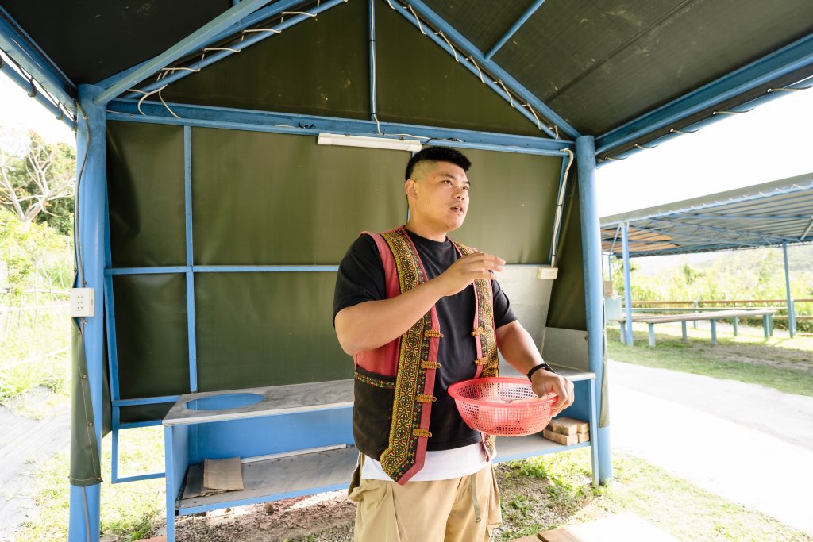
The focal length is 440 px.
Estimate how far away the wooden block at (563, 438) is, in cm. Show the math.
Edge pixels: (542, 435), (578, 440)
True span ≈ 30.1 cm
Span in the image = √((578 - 542)² + (440 - 435)²) = 36 px
Depth = focal length · true span / span in the image = 440 · 30.1 / 36 = 367.9 cm
